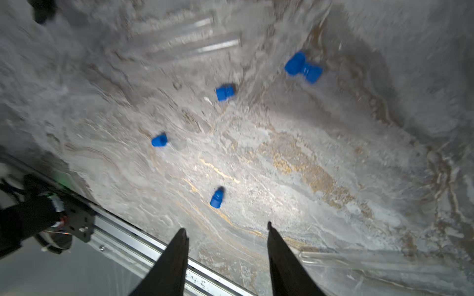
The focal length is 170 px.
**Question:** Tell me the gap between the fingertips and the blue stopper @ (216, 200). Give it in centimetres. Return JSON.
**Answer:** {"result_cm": 14.3}

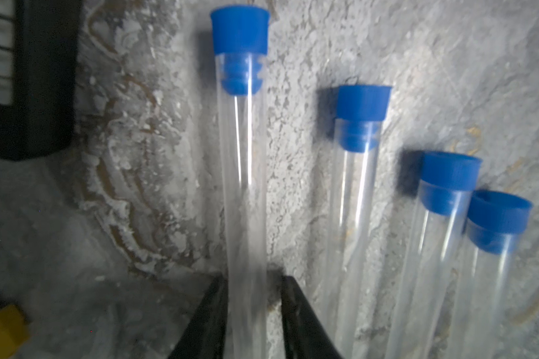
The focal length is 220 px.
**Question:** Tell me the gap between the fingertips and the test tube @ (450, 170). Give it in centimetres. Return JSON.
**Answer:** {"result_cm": 8.4}

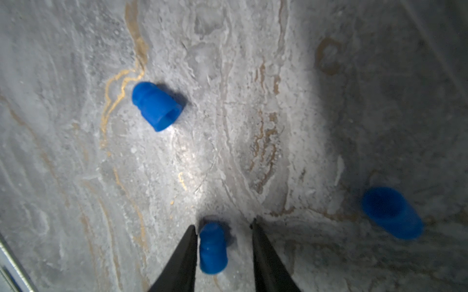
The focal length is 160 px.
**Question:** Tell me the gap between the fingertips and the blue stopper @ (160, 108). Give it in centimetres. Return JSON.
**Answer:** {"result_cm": 7.5}

